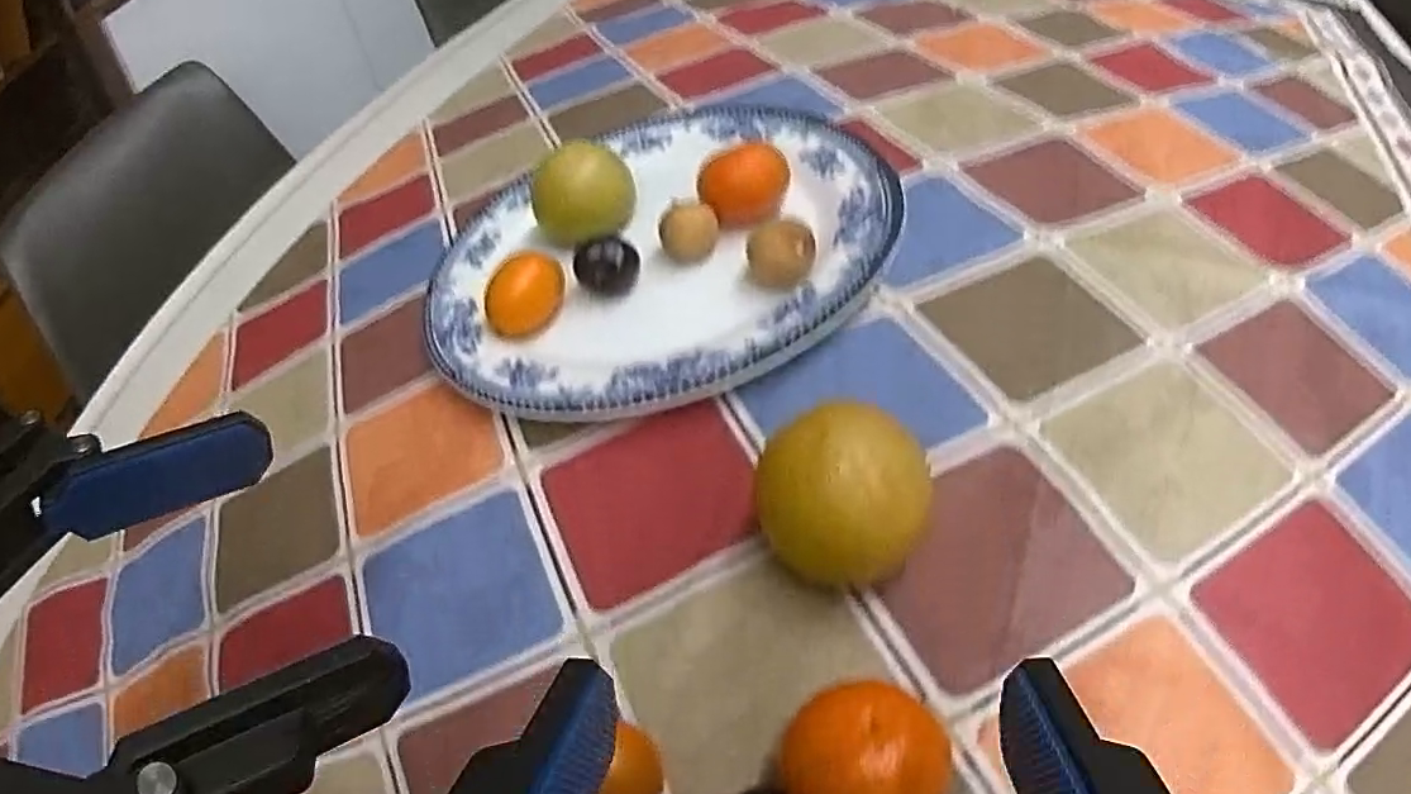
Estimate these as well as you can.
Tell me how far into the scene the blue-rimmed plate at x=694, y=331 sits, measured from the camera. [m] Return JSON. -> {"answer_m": 0.298}
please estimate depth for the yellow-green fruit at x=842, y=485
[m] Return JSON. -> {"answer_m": 0.198}
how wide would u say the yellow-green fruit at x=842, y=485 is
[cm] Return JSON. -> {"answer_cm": 4.7}
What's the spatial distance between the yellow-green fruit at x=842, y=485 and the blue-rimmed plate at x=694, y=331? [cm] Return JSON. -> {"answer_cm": 12.6}
